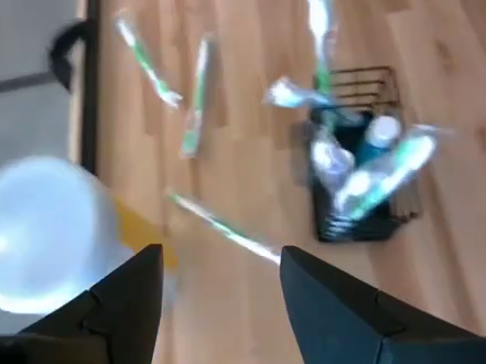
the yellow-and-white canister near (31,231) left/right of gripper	Left
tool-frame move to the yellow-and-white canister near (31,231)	Left 12.3 cm, down 4.6 cm, forward 12.4 cm
